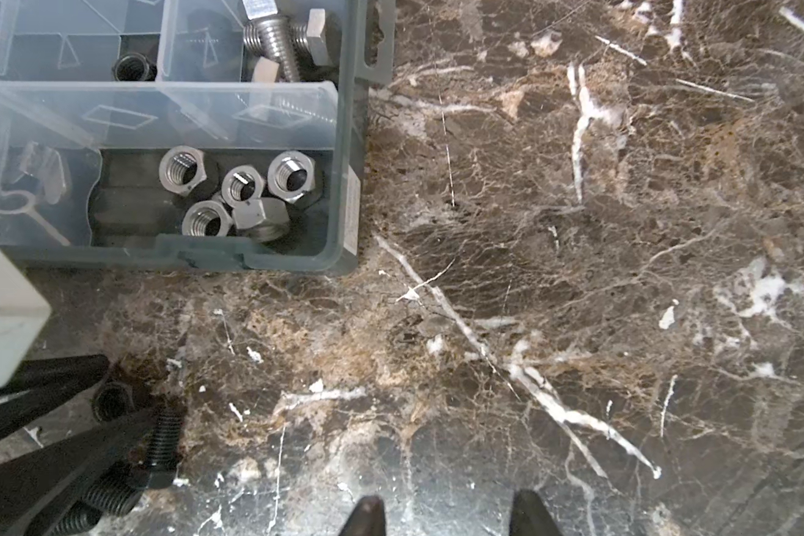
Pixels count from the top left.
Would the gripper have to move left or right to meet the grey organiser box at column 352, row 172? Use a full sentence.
Horizontally, the grey organiser box at column 352, row 172 is offset from the gripper to the left.
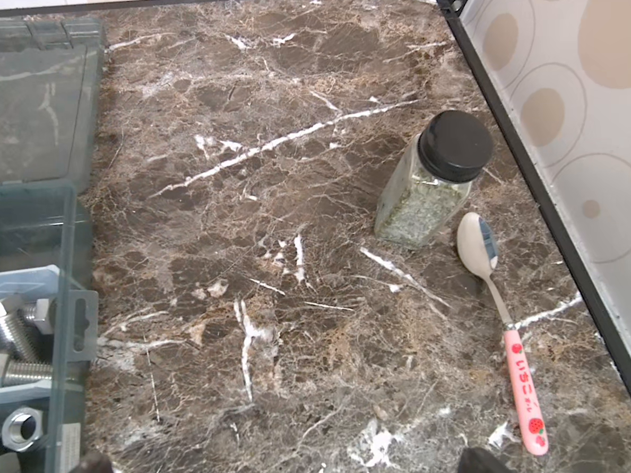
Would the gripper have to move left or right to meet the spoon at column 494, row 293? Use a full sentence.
Horizontally, the spoon at column 494, row 293 is offset from the gripper to the right.
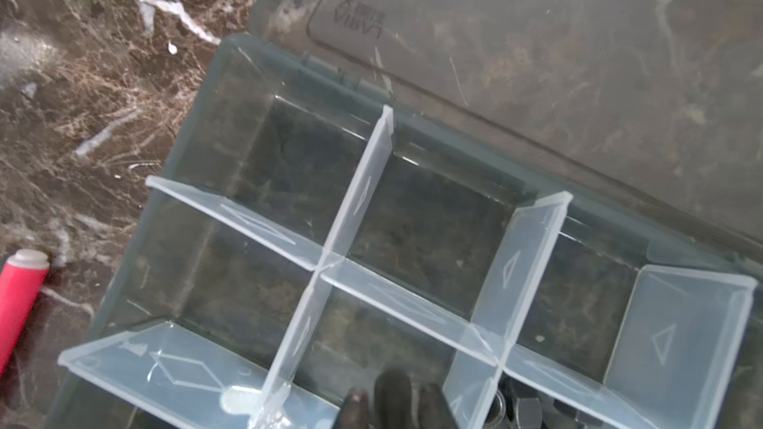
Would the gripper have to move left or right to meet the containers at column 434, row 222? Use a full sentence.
Horizontally, the containers at column 434, row 222 is offset from the gripper to the right.
